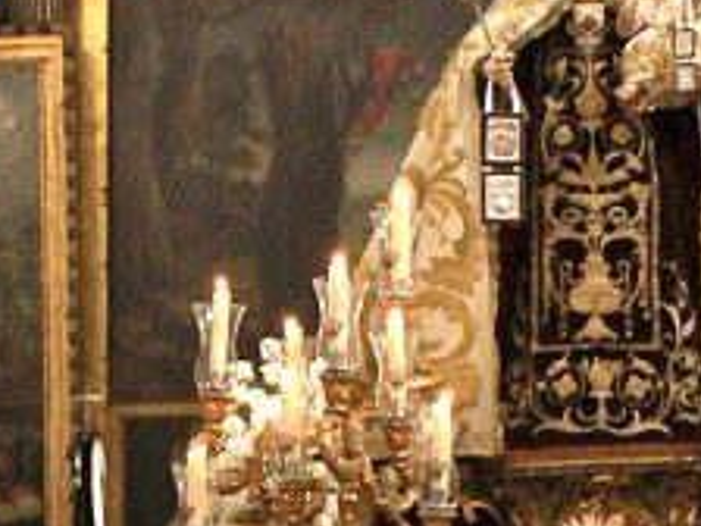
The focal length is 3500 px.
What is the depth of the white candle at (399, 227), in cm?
1193.0
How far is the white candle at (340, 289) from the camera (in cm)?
1126.6
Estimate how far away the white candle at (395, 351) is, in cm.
1132.0
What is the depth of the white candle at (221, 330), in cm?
1126.6
